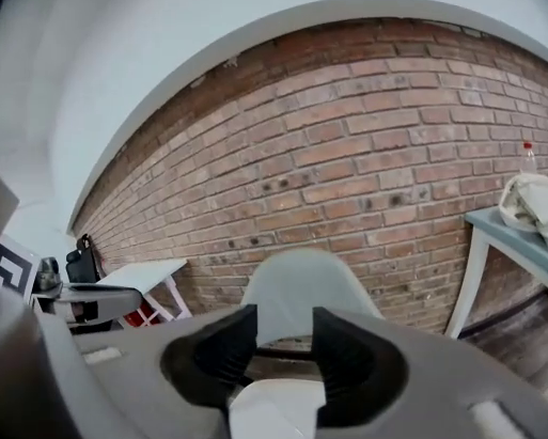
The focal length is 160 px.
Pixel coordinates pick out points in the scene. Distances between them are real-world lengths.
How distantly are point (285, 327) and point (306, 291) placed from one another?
0.146 metres

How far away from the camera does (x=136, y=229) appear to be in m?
0.850

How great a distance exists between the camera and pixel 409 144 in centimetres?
37.1

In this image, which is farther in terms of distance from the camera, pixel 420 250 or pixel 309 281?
pixel 420 250

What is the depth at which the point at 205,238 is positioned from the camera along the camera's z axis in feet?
2.238

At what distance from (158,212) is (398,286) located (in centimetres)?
113.5

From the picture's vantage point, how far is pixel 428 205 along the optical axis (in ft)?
1.294

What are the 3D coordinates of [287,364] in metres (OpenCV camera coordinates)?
(0.076, 0.867, 0.755)

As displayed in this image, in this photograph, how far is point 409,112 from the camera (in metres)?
0.343

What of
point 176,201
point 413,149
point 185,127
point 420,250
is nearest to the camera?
point 413,149

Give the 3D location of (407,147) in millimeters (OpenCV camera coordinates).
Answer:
(394, -220, 376)

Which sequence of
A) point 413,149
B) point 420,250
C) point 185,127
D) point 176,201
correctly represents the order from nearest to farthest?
point 413,149 < point 420,250 < point 185,127 < point 176,201

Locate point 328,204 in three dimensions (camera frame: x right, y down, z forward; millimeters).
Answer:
(172, -49, 495)

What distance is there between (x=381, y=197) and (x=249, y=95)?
0.536m

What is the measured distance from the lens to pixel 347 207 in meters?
0.480

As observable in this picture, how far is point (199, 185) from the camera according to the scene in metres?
0.616

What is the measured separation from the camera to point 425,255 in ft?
1.416

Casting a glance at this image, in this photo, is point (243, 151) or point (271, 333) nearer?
point (271, 333)

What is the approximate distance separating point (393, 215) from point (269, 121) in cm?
49.4

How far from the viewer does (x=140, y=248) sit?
2.933ft

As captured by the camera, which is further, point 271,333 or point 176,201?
point 176,201

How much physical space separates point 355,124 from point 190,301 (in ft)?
3.915

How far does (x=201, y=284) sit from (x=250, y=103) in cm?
85.5
